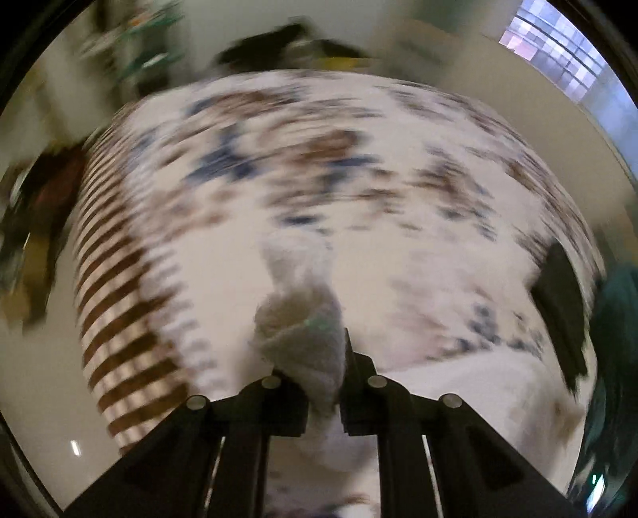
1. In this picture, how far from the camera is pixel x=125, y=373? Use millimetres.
155 millimetres
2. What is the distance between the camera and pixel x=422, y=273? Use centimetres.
27.9 centimetres
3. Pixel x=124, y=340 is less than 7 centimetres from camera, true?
no
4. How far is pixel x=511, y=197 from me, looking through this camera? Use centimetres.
46.7 centimetres
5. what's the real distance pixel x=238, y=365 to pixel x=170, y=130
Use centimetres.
35.9 centimetres
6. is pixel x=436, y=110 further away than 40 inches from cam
no
